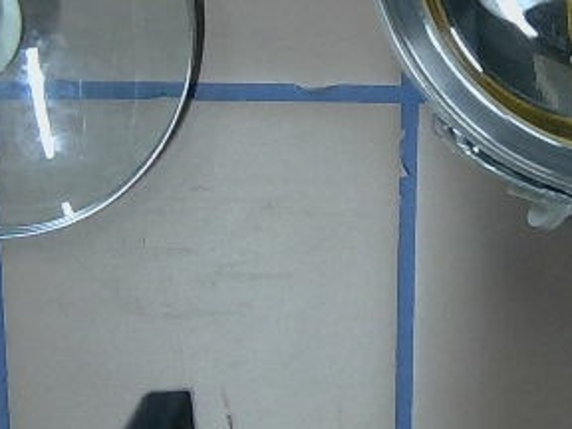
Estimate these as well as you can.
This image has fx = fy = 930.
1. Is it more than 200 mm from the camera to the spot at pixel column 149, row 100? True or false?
True.
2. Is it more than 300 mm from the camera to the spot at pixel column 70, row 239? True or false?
True.
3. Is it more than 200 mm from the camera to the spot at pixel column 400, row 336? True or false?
True.
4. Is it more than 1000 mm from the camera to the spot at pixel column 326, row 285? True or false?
False.
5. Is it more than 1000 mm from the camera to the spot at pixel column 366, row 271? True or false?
False.
